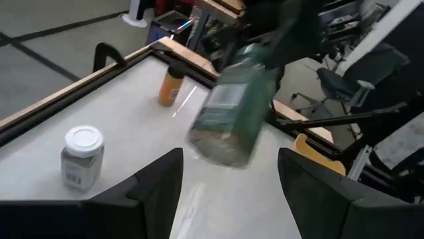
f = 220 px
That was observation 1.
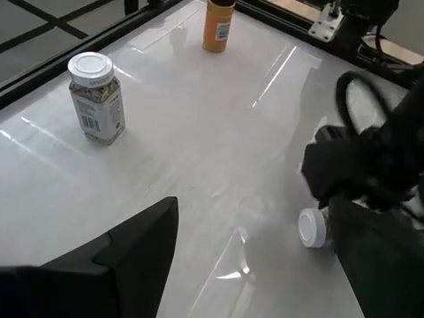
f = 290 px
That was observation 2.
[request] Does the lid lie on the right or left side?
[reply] left
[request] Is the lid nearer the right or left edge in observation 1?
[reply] left
